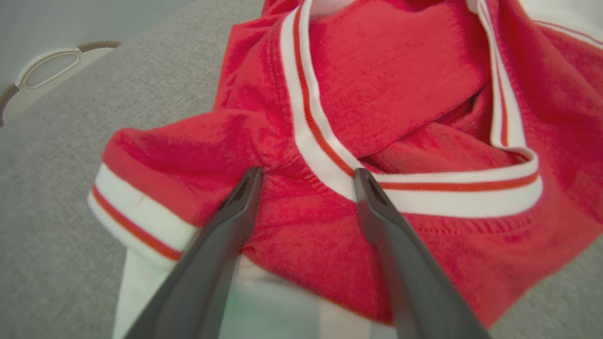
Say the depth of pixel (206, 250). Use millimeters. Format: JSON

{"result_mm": 64}

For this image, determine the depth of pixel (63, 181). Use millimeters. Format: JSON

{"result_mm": 104}

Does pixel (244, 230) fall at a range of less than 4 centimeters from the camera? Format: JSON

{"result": false}

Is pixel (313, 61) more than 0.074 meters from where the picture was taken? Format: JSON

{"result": true}

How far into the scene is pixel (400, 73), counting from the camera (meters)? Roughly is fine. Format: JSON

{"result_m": 0.11}

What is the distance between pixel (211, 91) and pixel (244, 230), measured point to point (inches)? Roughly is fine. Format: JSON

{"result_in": 4}

